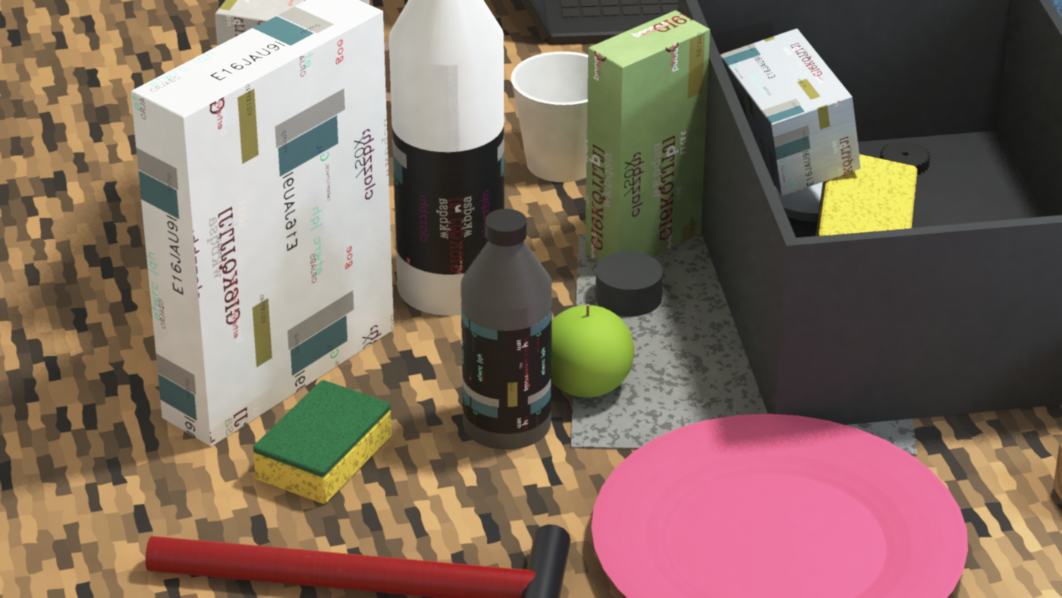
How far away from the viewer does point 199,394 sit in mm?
2046

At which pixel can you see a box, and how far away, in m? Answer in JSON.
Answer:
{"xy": [795, 111], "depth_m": 2.214}

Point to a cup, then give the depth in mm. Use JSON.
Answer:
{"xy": [553, 114], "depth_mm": 2319}

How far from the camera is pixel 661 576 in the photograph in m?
1.930

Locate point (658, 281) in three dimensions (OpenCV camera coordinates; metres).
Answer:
(0.103, -0.014, 2.201)

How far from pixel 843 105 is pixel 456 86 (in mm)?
337

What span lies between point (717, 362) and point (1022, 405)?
0.781ft

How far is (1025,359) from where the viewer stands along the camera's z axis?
207.8cm

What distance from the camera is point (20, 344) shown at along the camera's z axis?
2.175m

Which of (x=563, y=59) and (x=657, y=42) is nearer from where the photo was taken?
(x=657, y=42)

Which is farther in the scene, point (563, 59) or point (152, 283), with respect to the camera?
point (563, 59)

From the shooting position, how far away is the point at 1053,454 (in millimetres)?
2062

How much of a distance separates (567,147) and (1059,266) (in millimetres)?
488

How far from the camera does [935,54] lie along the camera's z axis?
7.795ft

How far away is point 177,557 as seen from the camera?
6.341ft

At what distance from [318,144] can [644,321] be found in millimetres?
330

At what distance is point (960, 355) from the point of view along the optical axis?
2.067 metres

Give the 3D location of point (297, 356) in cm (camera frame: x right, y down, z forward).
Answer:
(-17.9, 4.4, 210.7)

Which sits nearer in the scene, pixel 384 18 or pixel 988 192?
pixel 988 192
